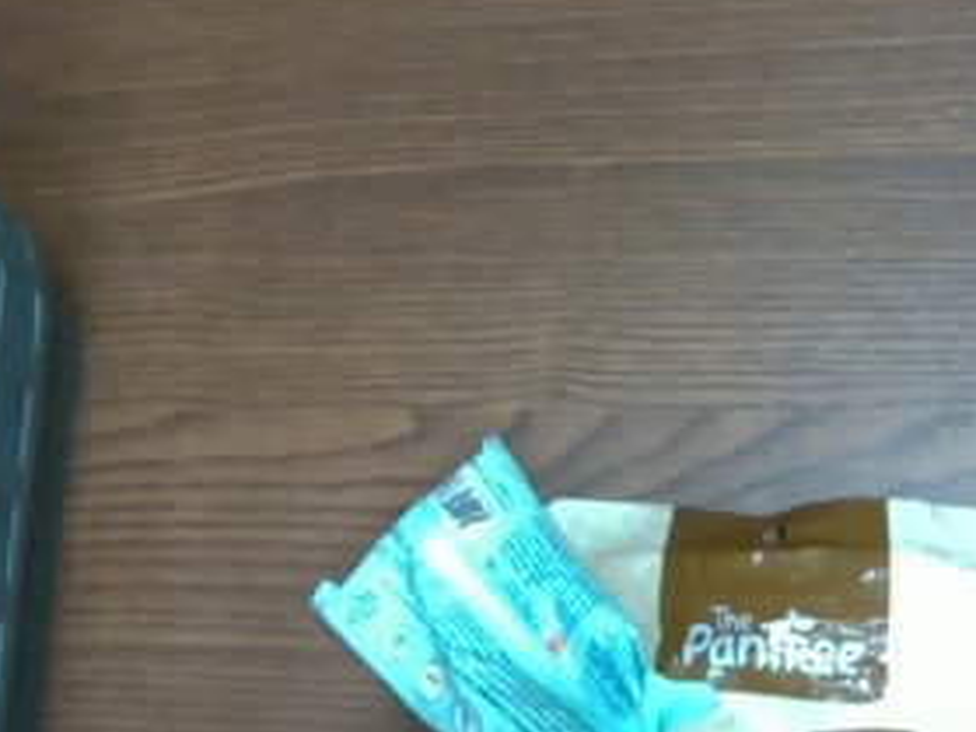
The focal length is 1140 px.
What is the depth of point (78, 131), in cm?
42.3
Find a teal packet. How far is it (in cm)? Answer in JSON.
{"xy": [470, 614], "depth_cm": 33.4}
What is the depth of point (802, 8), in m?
0.41
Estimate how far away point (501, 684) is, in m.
0.32
